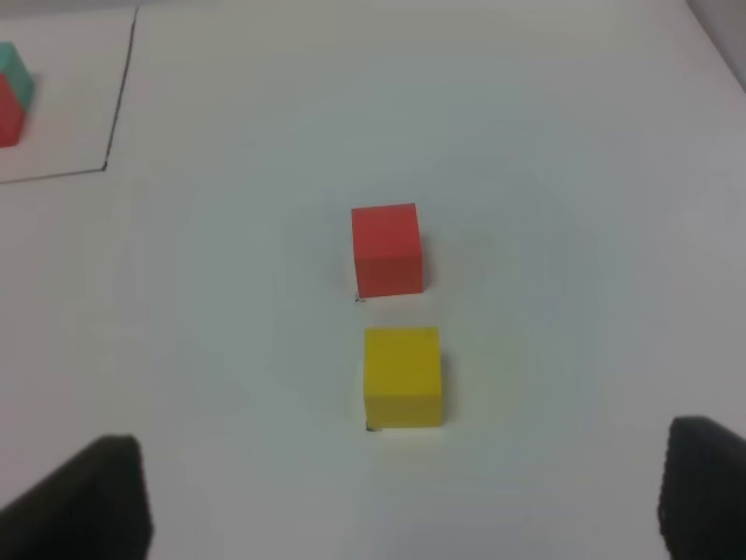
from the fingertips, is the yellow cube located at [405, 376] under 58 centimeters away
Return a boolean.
true
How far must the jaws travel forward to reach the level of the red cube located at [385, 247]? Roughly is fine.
28 centimeters
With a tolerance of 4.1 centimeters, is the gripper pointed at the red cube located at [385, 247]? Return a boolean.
false
